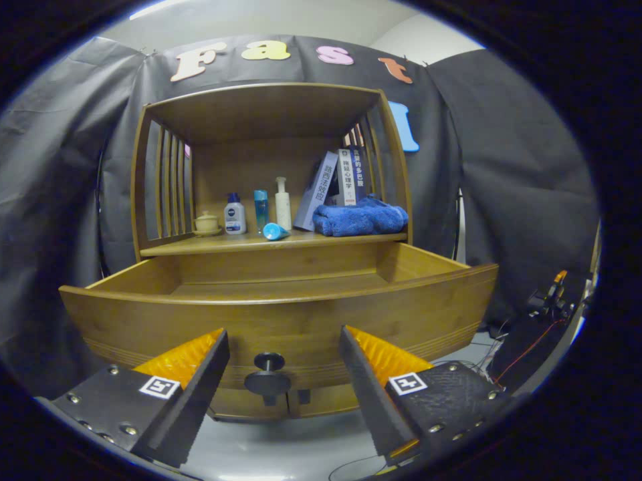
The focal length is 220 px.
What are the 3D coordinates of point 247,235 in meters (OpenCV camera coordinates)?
(-0.194, -0.016, 0.557)

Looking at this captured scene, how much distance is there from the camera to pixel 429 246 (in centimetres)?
93.9

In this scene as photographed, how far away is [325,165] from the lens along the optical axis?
56.0 centimetres

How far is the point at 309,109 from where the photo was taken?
481mm

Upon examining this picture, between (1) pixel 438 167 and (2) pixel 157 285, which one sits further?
(1) pixel 438 167

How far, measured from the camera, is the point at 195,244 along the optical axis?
0.40 meters

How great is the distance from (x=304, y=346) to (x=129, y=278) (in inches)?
12.27

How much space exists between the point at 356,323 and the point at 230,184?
0.67m

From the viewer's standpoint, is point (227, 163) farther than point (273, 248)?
Yes

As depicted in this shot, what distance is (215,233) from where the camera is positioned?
591 millimetres

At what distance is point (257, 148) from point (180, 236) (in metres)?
0.42

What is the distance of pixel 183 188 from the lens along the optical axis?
0.55 m

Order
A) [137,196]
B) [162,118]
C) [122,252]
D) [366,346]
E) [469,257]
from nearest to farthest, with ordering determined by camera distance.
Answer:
[366,346] < [137,196] < [162,118] < [122,252] < [469,257]

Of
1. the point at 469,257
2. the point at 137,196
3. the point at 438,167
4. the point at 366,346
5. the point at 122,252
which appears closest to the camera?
the point at 366,346

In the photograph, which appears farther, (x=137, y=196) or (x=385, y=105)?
(x=385, y=105)

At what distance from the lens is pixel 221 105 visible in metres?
0.39

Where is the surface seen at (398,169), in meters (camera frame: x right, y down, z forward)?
(0.166, -0.169, 0.416)

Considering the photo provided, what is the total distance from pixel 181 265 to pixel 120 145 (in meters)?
0.66

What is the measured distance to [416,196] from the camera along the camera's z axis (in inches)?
34.16

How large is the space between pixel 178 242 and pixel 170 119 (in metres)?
0.38

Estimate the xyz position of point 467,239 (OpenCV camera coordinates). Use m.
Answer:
(0.808, -0.017, 0.996)

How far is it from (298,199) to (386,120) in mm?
416

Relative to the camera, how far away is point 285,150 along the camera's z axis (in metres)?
0.69
